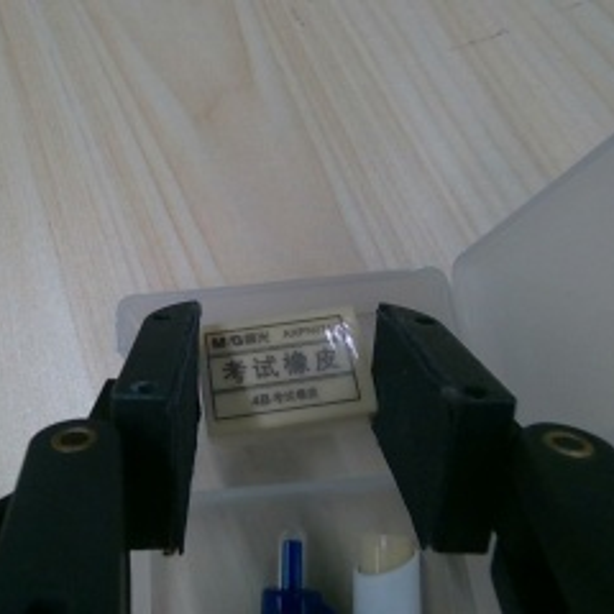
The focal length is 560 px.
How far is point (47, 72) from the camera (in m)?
0.174
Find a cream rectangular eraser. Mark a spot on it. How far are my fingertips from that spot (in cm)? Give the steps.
Where the fingertips would meet: pixel (275, 339), depth ≈ 11.2 cm
Cream rectangular eraser: pixel (282, 369), depth ≈ 9.0 cm
Ahead = object depth - fingertip depth = 9.0 - 11.2 = -2.2 cm
Right of the fingertips ≈ -0.1 cm
Down from the fingertips ≈ 0.4 cm
Total distance = sqrt(ahead^2 + right^2 + down^2) = sqrt((-2.2)^2 + (-0.1)^2 + 0.4^2) = 2.2 cm
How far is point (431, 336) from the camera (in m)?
0.081
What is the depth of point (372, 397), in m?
0.088
